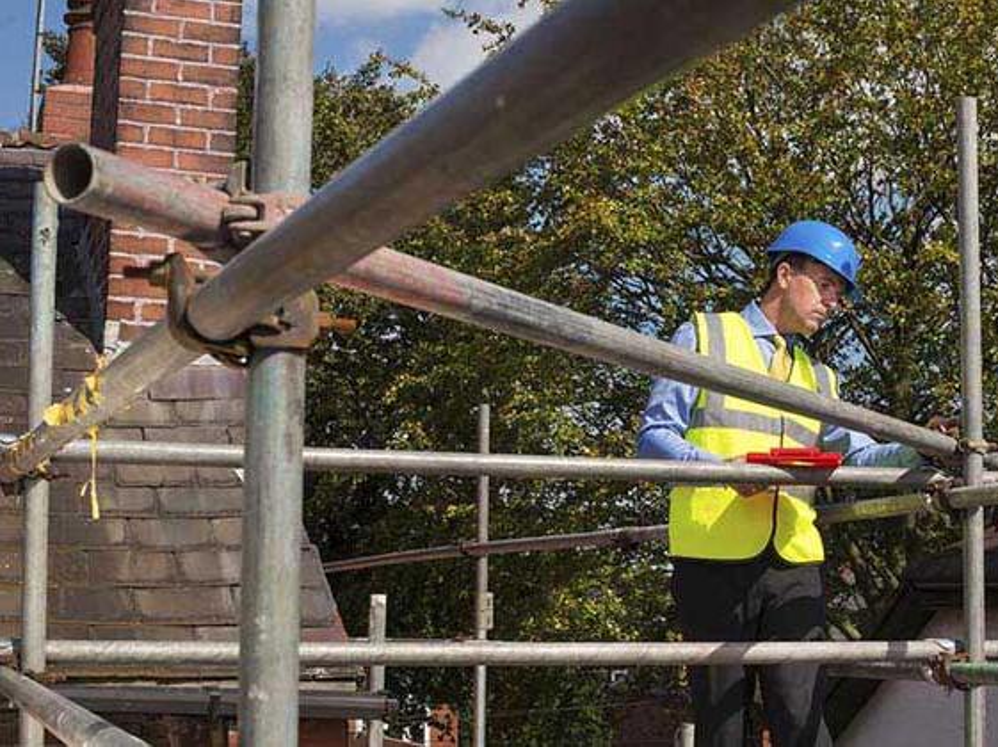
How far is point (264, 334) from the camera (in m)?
1.861
